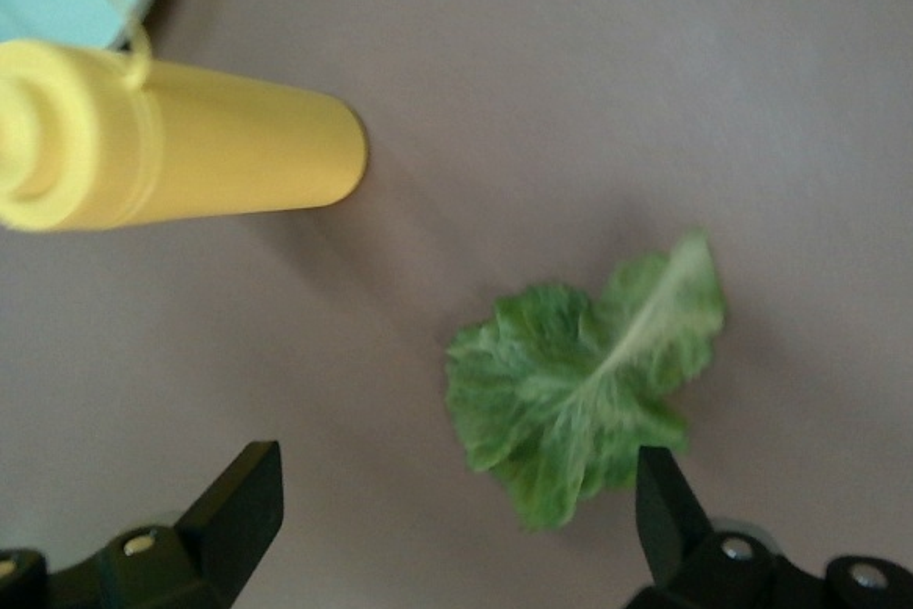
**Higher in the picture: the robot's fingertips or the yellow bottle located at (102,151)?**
The yellow bottle located at (102,151)

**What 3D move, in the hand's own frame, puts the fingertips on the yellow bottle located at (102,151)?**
Left 11.5 cm / up 8.4 cm / forward 3.5 cm

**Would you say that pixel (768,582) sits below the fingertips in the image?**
Yes

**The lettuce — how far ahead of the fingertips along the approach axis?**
Around 13.1 cm

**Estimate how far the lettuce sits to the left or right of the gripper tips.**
Right 4.0 cm

